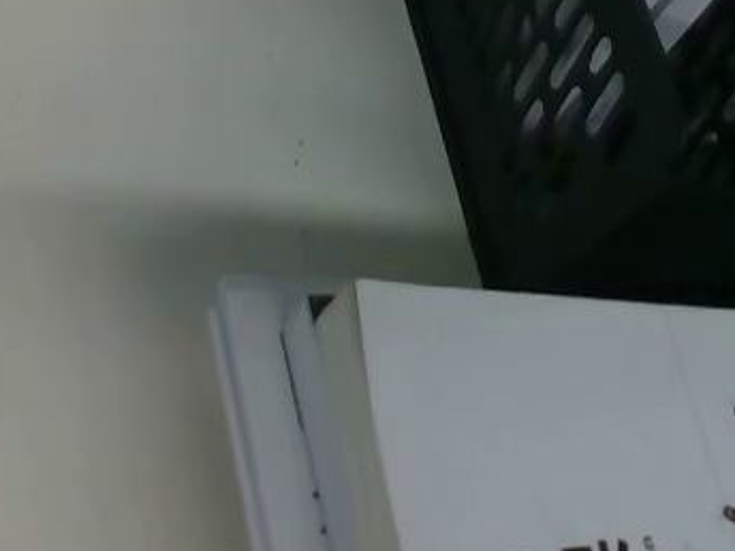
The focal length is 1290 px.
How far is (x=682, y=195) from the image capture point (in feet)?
1.19

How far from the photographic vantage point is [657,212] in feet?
1.22

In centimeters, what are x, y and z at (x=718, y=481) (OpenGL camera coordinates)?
(9.4, -5.6, -34.3)

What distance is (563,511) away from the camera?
311 mm

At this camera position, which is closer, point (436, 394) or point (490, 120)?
point (436, 394)

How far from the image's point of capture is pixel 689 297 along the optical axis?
44.0cm

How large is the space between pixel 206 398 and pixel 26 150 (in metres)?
0.10

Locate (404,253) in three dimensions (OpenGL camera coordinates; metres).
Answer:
(0.012, 0.007, -0.426)

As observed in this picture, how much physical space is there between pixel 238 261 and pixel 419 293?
9.4 cm

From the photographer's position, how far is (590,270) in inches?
15.89

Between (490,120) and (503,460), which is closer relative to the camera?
(503,460)

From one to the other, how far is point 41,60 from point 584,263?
0.18m

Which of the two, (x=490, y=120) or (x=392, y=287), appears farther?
(x=490, y=120)

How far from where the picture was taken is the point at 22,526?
0.33m

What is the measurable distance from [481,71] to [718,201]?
105 mm

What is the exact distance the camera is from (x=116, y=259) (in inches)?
15.15

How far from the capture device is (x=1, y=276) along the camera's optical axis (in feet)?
1.21

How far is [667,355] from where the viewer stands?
1.170ft

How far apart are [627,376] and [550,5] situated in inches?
5.22

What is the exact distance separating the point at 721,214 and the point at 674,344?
0.05 m

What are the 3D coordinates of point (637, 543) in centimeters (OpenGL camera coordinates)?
(6.7, -6.6, -31.8)
